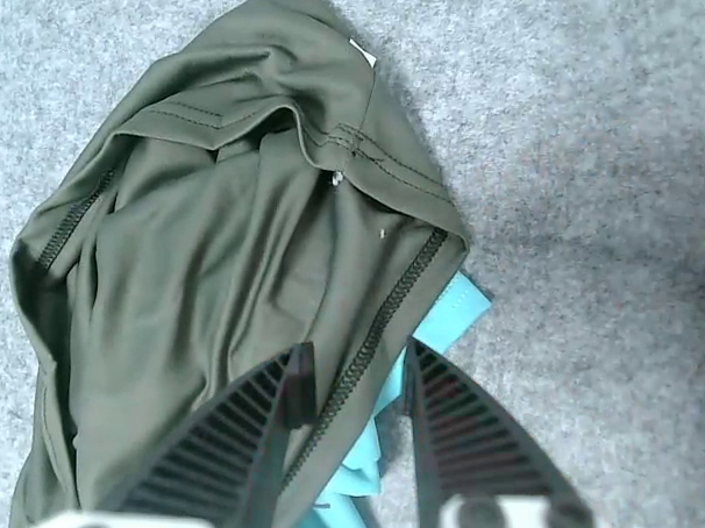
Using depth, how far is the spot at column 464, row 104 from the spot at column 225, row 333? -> 13.5 centimetres
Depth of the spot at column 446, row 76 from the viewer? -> 22.5 centimetres
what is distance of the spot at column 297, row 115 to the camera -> 19.5 centimetres
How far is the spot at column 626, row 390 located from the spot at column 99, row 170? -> 22.7 centimetres
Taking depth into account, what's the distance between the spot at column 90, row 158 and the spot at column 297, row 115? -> 9.8 centimetres
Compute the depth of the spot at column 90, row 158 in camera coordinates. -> 22.5 centimetres
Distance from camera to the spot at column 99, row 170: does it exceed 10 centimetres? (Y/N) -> Y
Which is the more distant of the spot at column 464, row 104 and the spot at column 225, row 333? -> The spot at column 464, row 104
